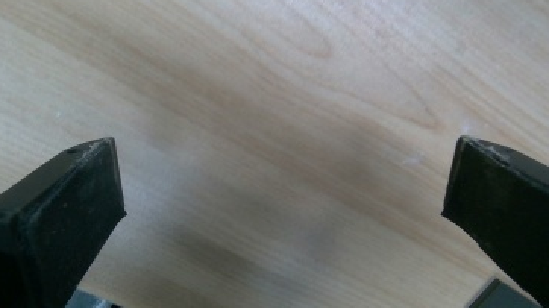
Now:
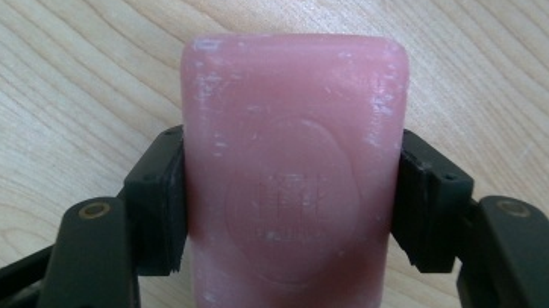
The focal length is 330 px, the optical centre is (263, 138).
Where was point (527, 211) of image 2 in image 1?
on the gripper
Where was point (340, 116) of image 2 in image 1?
out of view
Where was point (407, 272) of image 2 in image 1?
out of view
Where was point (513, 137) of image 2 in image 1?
out of view
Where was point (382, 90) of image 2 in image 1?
out of view
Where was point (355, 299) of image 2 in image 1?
out of view
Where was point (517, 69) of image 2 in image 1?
out of view
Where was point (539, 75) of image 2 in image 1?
out of view
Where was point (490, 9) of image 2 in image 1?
out of view
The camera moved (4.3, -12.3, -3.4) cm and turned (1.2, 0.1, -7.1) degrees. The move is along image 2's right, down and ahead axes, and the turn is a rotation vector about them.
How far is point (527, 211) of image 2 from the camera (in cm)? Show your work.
In image 1: it moves with the camera, so can't triangulate
Depth by eye ~ 6.8 cm
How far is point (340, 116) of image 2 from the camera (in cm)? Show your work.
In image 1: out of view, so can't triangulate
Depth by eye ~ 7.0 cm
